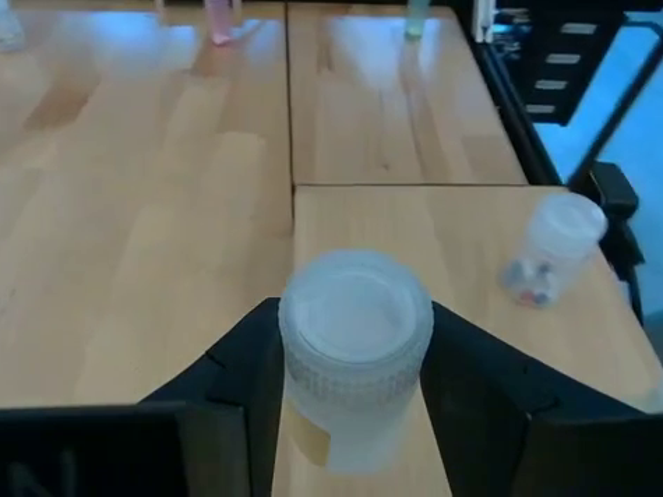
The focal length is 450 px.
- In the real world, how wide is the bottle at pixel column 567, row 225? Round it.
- The bottle at pixel column 567, row 225 measures 3 centimetres across.
